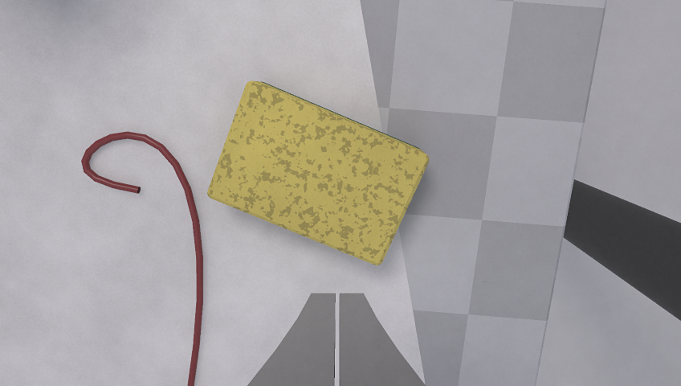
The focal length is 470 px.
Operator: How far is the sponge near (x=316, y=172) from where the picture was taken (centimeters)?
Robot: Approx. 22.4 centimeters
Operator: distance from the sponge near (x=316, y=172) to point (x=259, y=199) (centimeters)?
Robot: Approx. 3.1 centimeters
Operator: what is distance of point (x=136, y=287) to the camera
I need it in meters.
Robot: Approx. 0.270 meters
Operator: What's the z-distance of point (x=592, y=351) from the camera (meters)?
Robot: Approx. 1.015 meters
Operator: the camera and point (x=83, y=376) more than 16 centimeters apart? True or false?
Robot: True
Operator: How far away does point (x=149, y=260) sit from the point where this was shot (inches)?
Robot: Approx. 10.5 inches
